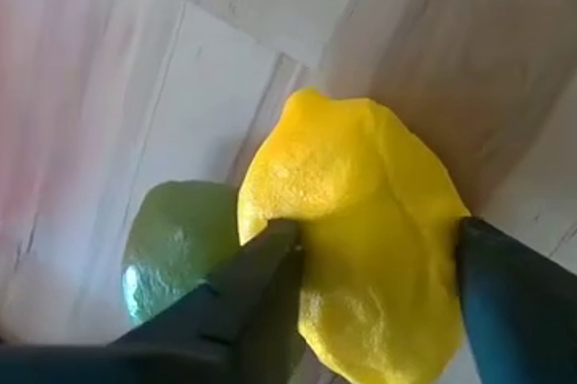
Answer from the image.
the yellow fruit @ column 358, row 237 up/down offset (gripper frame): 0.009 meters up.
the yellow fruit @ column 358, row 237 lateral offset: 0.006 meters left.
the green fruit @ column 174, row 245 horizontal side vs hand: Left.
